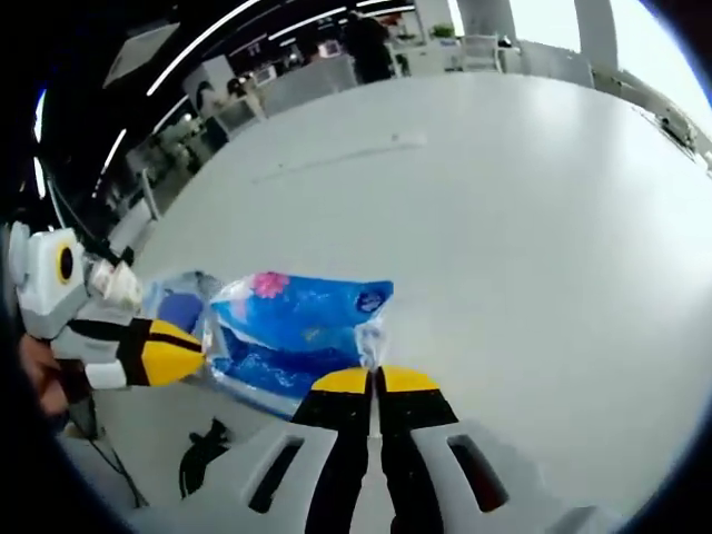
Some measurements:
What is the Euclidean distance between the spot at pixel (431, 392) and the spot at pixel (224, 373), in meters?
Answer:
Just about 0.151 m.
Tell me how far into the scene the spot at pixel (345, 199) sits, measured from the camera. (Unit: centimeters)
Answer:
Approximately 24.8 cm.
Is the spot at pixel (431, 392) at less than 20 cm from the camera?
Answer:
Yes.
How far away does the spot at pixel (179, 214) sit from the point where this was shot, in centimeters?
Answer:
Around 44.0 cm.
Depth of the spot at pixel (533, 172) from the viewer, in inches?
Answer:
Close to 7.8 in.
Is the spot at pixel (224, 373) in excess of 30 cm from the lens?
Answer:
No.
